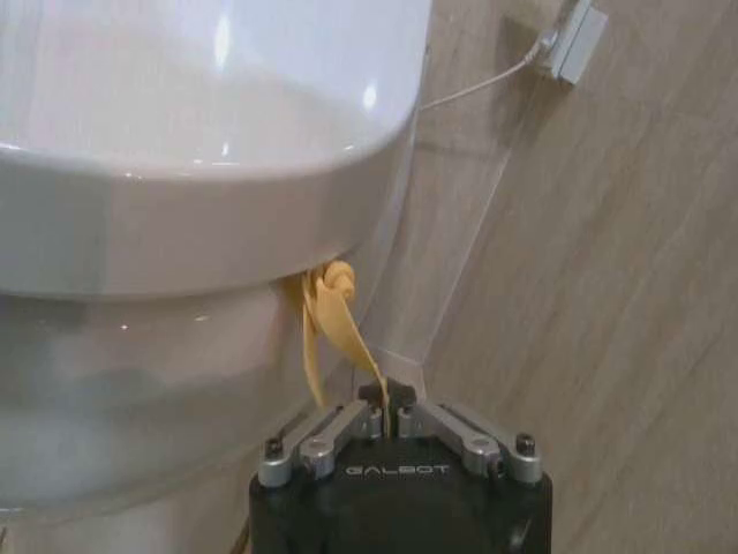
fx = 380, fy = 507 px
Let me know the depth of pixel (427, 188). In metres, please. 0.781 meters
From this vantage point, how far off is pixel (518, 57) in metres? 0.686 meters
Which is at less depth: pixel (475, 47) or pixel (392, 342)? pixel (475, 47)
